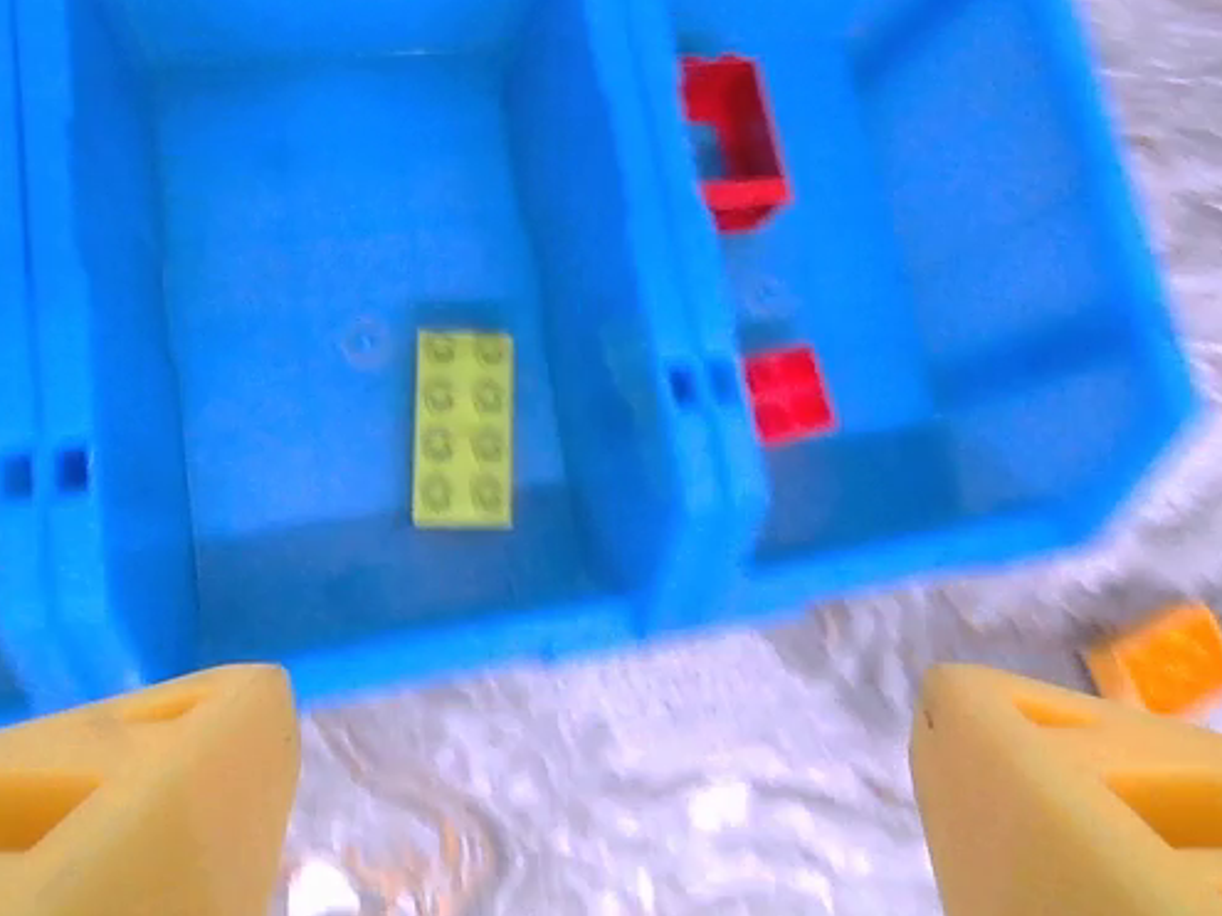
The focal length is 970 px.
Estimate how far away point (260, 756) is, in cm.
8.5
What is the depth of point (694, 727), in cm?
33.5
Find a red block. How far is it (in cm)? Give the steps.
Location: (788, 391)
Edge pixels: (779, 349), (799, 438)
Size in pixels = sqrt((799 - 779)**2 + (438 - 349)**2) = 91 px
Real size ~ 3.3 cm
Depth = focal length * real size / size in pixels = 970 * 3.3 / 91 = 35.2 cm
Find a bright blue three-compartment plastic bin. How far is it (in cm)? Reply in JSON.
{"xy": [322, 70], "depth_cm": 35.4}
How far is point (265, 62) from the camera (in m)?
0.348
